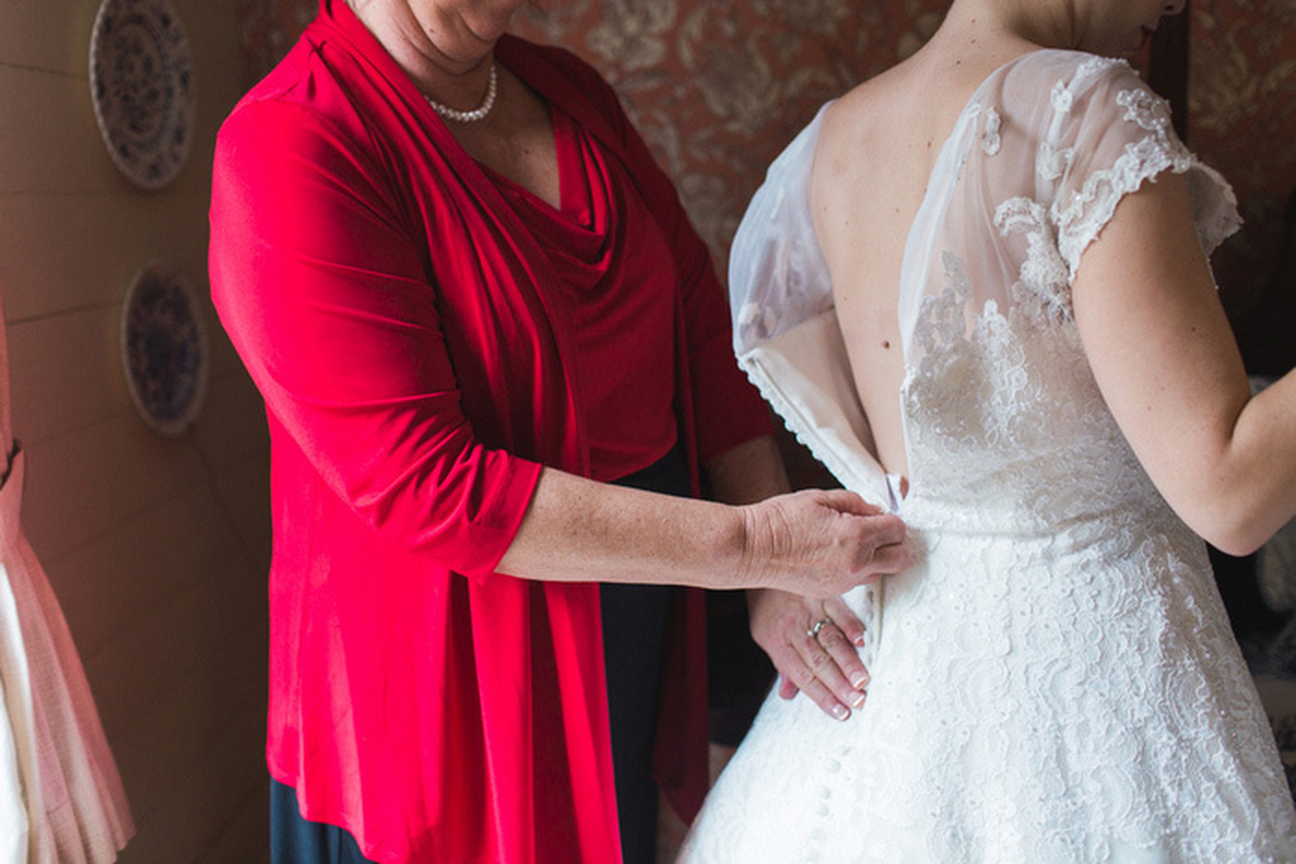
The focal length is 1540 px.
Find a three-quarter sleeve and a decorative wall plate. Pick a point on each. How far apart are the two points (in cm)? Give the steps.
Three-quarter sleeve: at (352, 337), depth ~ 127.6 cm
Decorative wall plate: at (163, 348), depth ~ 196.2 cm
Gap in the image plane ~ 37.4 cm
Depth gap = 196.2 - 127.6 = 68.6 cm
Straight-line distance = sqrt(gap in the image plane**2 + depth gap**2) = sqrt(37.4**2 + 68.6**2) = 78.1 cm
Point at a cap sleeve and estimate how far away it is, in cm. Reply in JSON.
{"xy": [778, 252], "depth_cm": 149.2}
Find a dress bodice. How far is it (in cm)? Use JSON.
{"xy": [978, 298], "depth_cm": 122.8}
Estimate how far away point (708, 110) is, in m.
2.230
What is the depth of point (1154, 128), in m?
1.155
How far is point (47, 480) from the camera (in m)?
1.691
